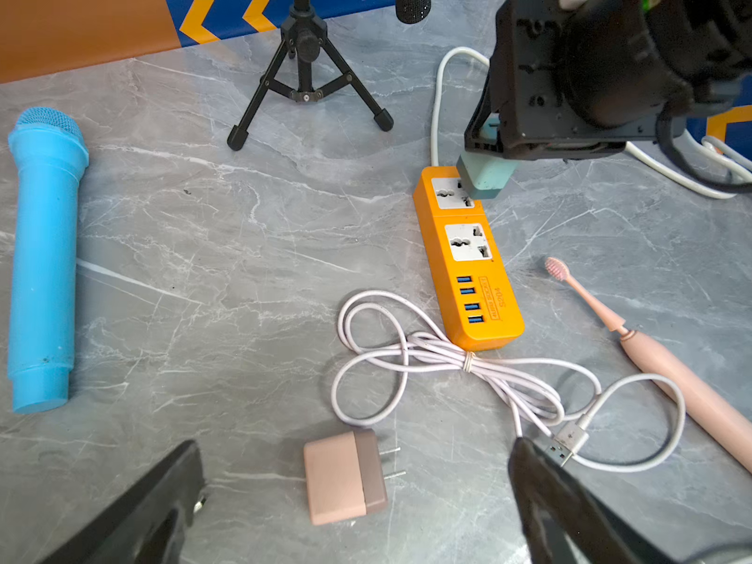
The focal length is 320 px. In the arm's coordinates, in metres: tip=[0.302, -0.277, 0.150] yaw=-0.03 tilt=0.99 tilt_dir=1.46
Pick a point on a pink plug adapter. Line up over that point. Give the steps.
Pink plug adapter: pixel (340, 483)
Spot straight below the gripper: (336, 461)
Error right in the picture ≈ 0.003 m
Error up in the picture ≈ -0.011 m
Picture right, in the arm's axes = (cos(yaw), sin(yaw)) = (cos(-0.03), sin(-0.03)) = (1.000, -0.030)
Picture up, in the arm's axes = (-sin(yaw), cos(yaw)) = (0.030, 1.000)
Move = error right * picture right + error up * picture up = 0.003 * (1.000, -0.030) + (-0.011) * (0.030, 1.000) = (0.003, -0.011) m
New position = tip + move = (0.302, -0.277) + (0.003, -0.011) = (0.305, -0.288) m
Length of the move = sqrt(0.003^2 + (-0.011)^2) = 0.011 m
Lined up before the move (within 0.02 m)? 0.011 < 0.02, so yes
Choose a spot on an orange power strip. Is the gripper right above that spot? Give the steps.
Orange power strip: pixel (467, 293)
Spot straight below the gripper: (336, 461)
Error right in the picture ≈ 0.099 m
Error up in the picture ≈ 0.107 m
Picture right, in the arm's axes = (cos(yaw), sin(yaw)) = (cos(-0.03), sin(-0.03)) = (1.000, -0.030)
Picture up, in the arm's axes = (-sin(yaw), cos(yaw)) = (0.030, 1.000)
Move = error right * picture right + error up * picture up = 0.099 * (1.000, -0.030) + 0.107 * (0.030, 1.000) = (0.102, 0.104) m
New position = tip + move = (0.302, -0.277) + (0.102, 0.104) = (0.404, -0.173) m
Length of the move = sqrt(0.102^2 + 0.104^2) = 0.146 m
Lined up (within 0.02 m)? 0.146 >= 0.02, so no
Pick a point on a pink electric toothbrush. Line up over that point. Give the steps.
Pink electric toothbrush: pixel (698, 400)
Spot straight below the gripper: (336, 461)
Error right in the picture ≈ 0.272 m
Error up in the picture ≈ 0.036 m
Picture right, in the arm's axes = (cos(yaw), sin(yaw)) = (cos(-0.03), sin(-0.03)) = (1.000, -0.030)
Picture up, in the arm's axes = (-sin(yaw), cos(yaw)) = (0.030, 1.000)
Move = error right * picture right + error up * picture up = 0.272 * (1.000, -0.030) + 0.036 * (0.030, 1.000) = (0.273, 0.028) m
New position = tip + move = (0.302, -0.277) + (0.273, 0.028) = (0.575, -0.249) m
Length of the move = sqrt(0.273^2 + 0.028^2) = 0.274 m
Lined up before the move (within 0.02 m)? 0.274 >= 0.02, so no
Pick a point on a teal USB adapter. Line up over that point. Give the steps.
Teal USB adapter: pixel (485, 173)
Spot straight below the gripper: (336, 461)
Error right in the picture ≈ 0.106 m
Error up in the picture ≈ 0.178 m
Picture right, in the arm's axes = (cos(yaw), sin(yaw)) = (cos(-0.03), sin(-0.03)) = (1.000, -0.030)
Picture up, in the arm's axes = (-sin(yaw), cos(yaw)) = (0.030, 1.000)
Move = error right * picture right + error up * picture up = 0.106 * (1.000, -0.030) + 0.178 * (0.030, 1.000) = (0.111, 0.175) m
New position = tip + move = (0.302, -0.277) + (0.111, 0.175) = (0.413, -0.102) m
Length of the move = sqrt(0.111^2 + 0.175^2) = 0.207 m
Lined up before the move (within 0.02 m)? 0.207 >= 0.02, so no
